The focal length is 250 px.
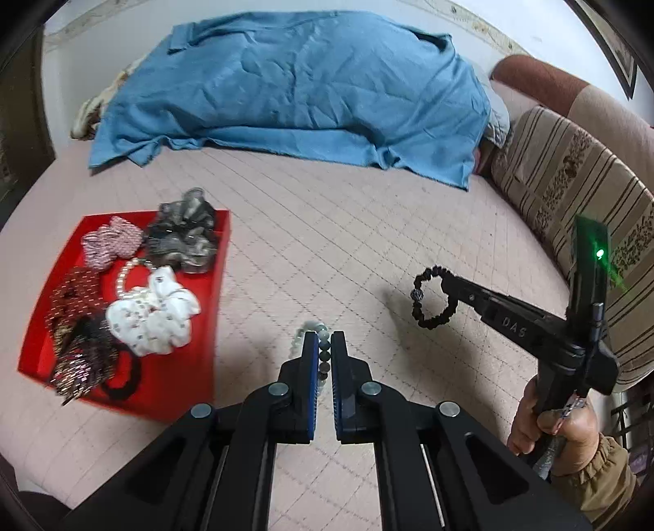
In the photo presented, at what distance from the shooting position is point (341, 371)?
92 mm

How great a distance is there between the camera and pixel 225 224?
0.864 feet

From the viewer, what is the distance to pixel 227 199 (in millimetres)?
346

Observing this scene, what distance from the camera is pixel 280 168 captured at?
425mm

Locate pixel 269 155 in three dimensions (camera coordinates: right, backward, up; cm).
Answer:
(-11.1, -45.6, 23.9)

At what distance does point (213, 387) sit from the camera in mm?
186

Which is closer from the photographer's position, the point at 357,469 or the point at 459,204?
the point at 357,469

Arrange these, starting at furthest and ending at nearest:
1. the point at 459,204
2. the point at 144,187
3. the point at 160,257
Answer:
the point at 459,204 > the point at 144,187 > the point at 160,257

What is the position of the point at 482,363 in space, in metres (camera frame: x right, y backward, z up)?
(0.190, -0.245, -0.108)

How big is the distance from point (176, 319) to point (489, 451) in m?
0.224

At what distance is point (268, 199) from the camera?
14.24 inches

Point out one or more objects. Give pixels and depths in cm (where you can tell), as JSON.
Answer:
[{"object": "pearl bracelet", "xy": [121, 280]}, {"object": "blue cloth", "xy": [286, 90], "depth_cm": 41.1}, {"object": "pale bead bracelet", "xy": [304, 329]}, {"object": "black bracelet", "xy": [422, 322]}, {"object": "red tray", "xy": [198, 340], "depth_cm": 20.4}, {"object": "striped cushion", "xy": [572, 196]}]

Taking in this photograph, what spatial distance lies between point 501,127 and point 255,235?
735mm

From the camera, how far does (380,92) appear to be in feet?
1.410

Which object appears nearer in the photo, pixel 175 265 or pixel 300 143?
pixel 175 265

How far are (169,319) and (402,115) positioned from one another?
58.4cm

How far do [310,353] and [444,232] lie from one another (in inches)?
14.79

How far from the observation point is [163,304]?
188mm
